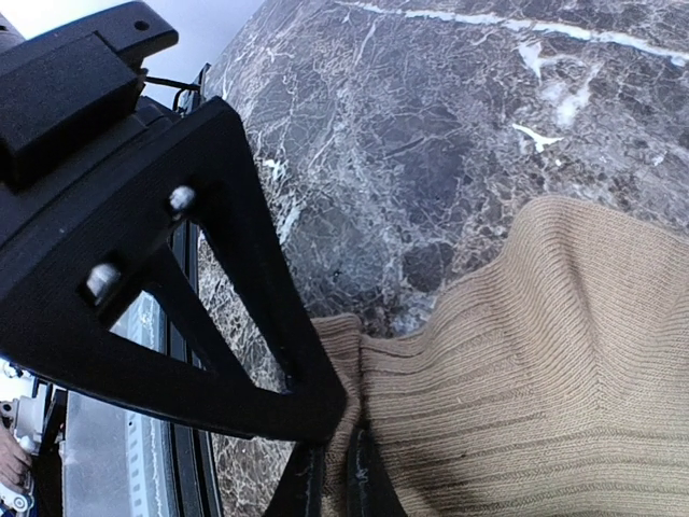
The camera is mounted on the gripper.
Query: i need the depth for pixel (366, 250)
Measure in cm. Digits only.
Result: 12.7
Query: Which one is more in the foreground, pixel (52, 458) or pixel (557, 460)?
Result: pixel (557, 460)
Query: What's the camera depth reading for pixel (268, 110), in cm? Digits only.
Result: 23.7
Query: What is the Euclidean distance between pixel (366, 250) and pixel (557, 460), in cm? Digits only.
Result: 8.8
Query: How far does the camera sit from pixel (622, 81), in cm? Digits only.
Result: 7.5
